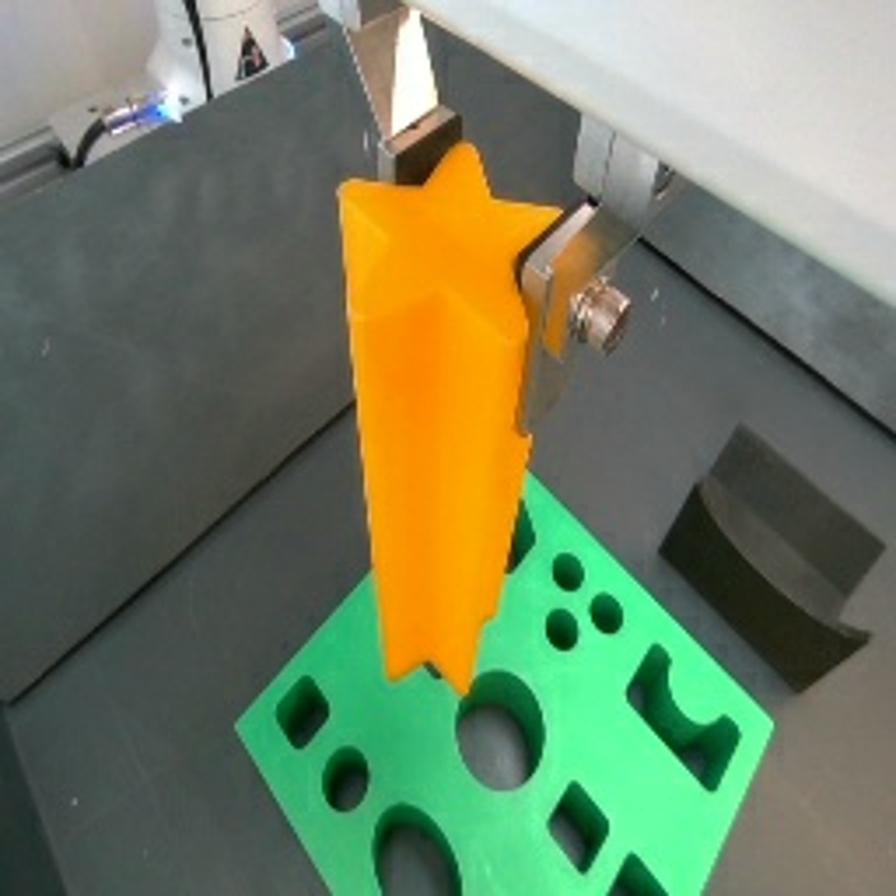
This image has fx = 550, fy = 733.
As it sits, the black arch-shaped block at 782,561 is 63 mm tall.
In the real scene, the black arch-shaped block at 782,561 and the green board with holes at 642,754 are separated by 201 mm, point to point.
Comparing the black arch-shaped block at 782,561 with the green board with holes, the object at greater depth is the black arch-shaped block.
